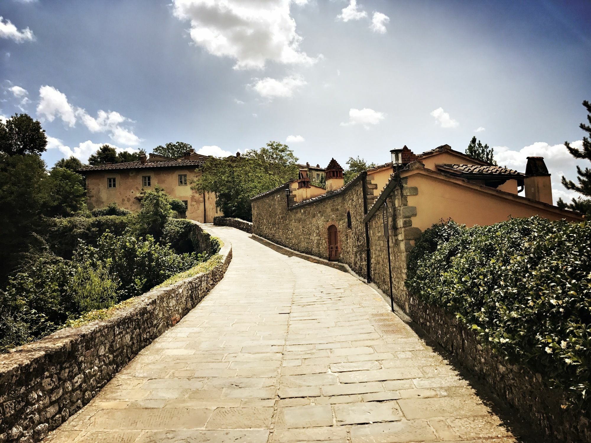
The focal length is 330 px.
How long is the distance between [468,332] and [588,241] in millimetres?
1756

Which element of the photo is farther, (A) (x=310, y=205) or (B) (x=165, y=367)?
(A) (x=310, y=205)

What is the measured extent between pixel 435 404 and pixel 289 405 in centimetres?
146

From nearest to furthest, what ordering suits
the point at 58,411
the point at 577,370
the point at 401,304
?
the point at 577,370 < the point at 58,411 < the point at 401,304

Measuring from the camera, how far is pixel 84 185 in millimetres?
41250

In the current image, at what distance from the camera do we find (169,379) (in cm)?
415

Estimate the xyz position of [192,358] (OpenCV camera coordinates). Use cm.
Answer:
(-150, 200, 488)

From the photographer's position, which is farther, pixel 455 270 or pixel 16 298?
pixel 16 298

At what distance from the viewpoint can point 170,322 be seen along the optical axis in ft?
21.3

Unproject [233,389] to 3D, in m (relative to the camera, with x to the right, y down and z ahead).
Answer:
(-0.71, 1.93, 3.84)

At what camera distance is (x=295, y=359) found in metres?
4.73

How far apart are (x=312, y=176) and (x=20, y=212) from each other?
120 ft

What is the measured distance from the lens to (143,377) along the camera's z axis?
429cm

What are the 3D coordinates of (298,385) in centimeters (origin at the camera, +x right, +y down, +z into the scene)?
(4, 191, 390)

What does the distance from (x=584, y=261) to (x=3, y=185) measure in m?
34.1

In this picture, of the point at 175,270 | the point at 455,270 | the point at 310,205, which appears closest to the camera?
the point at 455,270

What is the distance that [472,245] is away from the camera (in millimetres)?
4570

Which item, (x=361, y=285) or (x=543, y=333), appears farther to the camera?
(x=361, y=285)

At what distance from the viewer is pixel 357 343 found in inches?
210

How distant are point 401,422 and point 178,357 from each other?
330cm

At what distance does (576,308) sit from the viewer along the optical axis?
95.0 inches

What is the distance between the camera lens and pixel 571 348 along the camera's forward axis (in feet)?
7.34

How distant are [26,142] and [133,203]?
596 inches
